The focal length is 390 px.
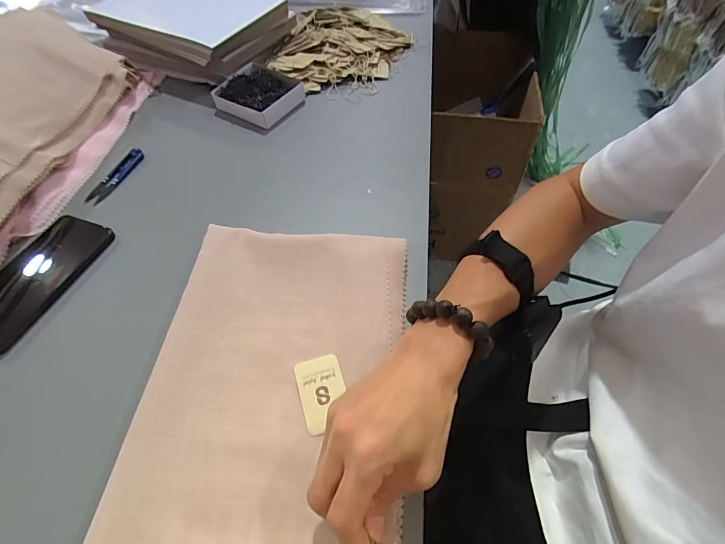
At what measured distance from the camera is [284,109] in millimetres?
584

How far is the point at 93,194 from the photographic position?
49.7 centimetres

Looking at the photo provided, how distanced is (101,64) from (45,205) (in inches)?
9.58

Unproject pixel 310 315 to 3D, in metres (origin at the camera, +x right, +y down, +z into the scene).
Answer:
(-0.052, 0.043, 0.381)

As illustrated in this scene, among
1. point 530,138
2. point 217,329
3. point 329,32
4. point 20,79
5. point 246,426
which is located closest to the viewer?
point 246,426

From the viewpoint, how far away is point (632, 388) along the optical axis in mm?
343

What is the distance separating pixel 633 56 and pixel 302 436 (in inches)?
92.24

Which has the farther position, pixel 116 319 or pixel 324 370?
pixel 116 319

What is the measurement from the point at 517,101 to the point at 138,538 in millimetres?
1201

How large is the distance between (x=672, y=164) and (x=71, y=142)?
66.5 cm

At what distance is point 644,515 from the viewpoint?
0.291m

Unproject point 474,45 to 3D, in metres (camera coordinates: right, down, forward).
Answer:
(0.319, -0.646, 1.101)

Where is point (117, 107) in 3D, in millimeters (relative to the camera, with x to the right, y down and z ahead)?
(-367, -246, 578)

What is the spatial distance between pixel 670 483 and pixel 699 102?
27.6cm

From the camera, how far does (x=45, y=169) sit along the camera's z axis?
1.532 feet

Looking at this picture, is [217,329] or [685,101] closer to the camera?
[685,101]

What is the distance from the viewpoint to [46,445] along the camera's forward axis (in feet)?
1.177

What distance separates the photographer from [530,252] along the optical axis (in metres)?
0.341

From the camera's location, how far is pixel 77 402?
0.379 m

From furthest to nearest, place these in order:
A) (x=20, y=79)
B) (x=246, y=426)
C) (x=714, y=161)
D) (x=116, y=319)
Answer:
(x=20, y=79), (x=116, y=319), (x=246, y=426), (x=714, y=161)

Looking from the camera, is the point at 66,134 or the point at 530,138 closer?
the point at 66,134

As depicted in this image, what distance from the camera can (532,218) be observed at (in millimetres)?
345

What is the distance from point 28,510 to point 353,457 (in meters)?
0.319
